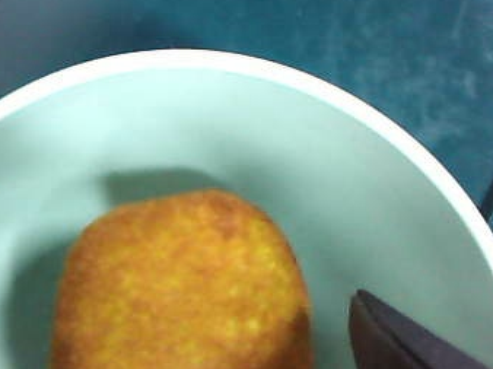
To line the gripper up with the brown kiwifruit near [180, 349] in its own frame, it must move 0.5 cm down.
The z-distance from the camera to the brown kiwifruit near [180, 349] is 12.0 cm.
